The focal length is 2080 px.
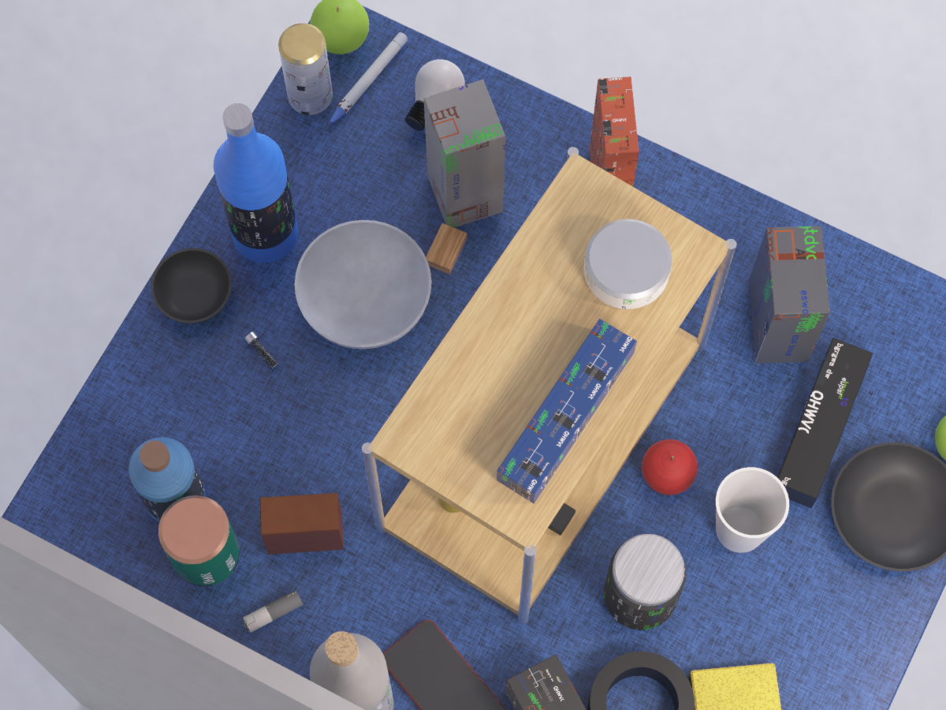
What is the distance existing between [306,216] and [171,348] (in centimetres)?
22.0

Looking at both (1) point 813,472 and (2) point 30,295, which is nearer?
(1) point 813,472

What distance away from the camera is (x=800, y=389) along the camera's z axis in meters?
2.34

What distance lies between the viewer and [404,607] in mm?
2253

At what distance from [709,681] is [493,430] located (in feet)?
1.33

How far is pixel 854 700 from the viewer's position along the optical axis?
7.280 feet

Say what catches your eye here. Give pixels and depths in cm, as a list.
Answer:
- bolt (260,349): 234.0 cm
- bottle (353,670): 197.7 cm

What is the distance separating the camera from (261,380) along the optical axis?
2.34 metres

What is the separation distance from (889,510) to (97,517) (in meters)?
0.87

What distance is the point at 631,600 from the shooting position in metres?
2.14

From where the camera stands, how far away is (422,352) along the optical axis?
7.717 ft

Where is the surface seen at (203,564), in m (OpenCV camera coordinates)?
(-0.281, 0.218, 2.169)

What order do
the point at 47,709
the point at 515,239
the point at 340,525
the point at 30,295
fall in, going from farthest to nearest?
the point at 30,295
the point at 47,709
the point at 340,525
the point at 515,239

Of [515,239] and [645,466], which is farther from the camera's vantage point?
[645,466]

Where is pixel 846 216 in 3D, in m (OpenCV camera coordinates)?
(0.585, -0.217, 3.257)

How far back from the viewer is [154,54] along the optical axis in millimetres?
3353

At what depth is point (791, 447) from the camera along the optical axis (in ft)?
7.45

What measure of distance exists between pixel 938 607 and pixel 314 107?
4.106ft
